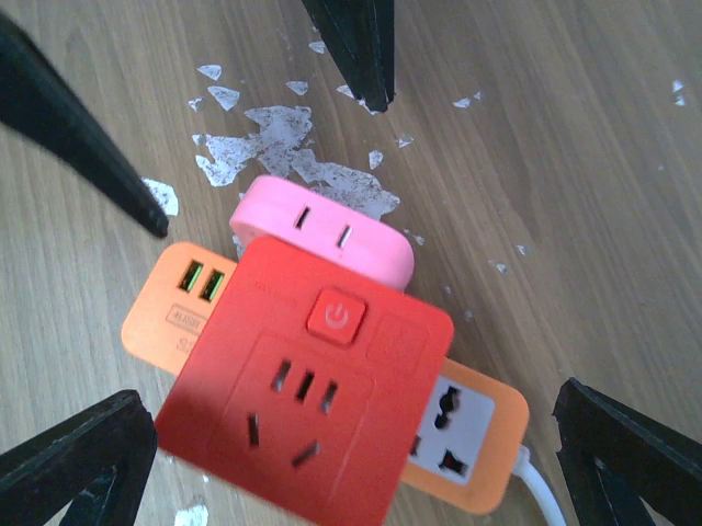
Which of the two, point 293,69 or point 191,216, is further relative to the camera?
point 293,69

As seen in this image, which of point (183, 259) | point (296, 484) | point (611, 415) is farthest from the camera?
point (183, 259)

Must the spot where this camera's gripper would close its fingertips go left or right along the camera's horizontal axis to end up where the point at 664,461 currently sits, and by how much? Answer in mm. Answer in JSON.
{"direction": "right", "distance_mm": 45}

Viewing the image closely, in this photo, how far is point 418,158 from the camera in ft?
0.72

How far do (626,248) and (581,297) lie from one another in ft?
0.12

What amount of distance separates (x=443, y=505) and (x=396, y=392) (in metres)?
0.11

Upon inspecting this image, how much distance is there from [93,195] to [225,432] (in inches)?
6.29

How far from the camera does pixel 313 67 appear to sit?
0.23 metres

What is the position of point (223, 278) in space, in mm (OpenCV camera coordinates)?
(-51, 6, 170)

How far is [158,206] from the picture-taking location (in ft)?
0.38

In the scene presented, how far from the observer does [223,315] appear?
10.8 centimetres

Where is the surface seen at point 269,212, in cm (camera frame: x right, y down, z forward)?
(-2.3, -1.5, 11.9)

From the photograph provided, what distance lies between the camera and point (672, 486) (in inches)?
2.39

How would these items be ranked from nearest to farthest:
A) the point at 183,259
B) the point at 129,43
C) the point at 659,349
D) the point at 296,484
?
the point at 296,484
the point at 183,259
the point at 659,349
the point at 129,43

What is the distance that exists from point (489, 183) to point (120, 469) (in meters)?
0.20

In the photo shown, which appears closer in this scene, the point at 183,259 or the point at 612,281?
the point at 183,259

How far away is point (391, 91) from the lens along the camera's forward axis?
0.14 metres

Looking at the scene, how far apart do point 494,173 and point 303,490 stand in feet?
0.58

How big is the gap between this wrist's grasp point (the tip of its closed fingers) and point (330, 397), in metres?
0.01

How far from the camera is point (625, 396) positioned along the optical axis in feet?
0.65

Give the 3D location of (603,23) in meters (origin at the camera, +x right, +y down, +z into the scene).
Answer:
(0.145, -0.139, 0.245)

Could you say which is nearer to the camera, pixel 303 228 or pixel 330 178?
pixel 303 228

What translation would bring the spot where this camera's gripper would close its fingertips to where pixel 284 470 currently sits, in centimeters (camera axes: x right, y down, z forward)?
(-1.6, 1.6, 0.5)

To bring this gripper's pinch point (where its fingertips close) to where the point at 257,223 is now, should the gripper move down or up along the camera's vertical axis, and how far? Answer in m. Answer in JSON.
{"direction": "up", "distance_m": 0.044}

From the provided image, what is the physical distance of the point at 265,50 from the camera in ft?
0.75

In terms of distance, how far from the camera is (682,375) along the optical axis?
20.2cm

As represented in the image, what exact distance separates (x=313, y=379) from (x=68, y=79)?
217 mm
